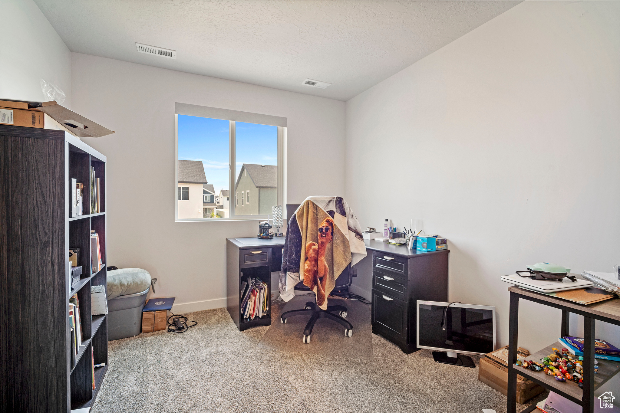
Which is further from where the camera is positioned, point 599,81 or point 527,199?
point 527,199

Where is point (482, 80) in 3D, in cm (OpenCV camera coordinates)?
(139, -102, 237)

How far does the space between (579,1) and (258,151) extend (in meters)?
3.02

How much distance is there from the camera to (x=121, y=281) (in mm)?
2502

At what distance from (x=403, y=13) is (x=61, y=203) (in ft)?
8.03

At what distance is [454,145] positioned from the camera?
261 centimetres

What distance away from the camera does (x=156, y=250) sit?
3.05 metres

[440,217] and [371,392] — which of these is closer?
[371,392]

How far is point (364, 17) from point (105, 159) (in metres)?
2.14

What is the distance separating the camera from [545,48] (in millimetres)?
1955

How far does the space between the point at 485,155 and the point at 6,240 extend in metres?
2.95

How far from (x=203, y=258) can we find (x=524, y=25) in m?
3.49

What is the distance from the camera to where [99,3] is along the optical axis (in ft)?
6.77

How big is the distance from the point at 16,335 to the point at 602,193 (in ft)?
9.99

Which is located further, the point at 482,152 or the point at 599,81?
the point at 482,152

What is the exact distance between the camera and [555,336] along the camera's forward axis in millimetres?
1924

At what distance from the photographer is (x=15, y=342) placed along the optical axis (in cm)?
124

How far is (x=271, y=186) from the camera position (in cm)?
378

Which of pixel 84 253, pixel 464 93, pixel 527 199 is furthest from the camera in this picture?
pixel 464 93

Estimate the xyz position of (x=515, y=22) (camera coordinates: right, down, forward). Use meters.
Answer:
(1.48, -1.33, 2.12)

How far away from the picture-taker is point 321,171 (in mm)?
3986

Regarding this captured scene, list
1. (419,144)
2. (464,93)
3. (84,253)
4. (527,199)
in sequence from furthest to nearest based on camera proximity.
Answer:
1. (419,144)
2. (464,93)
3. (527,199)
4. (84,253)

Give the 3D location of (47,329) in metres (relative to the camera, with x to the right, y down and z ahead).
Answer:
(-1.14, 0.54, 1.28)
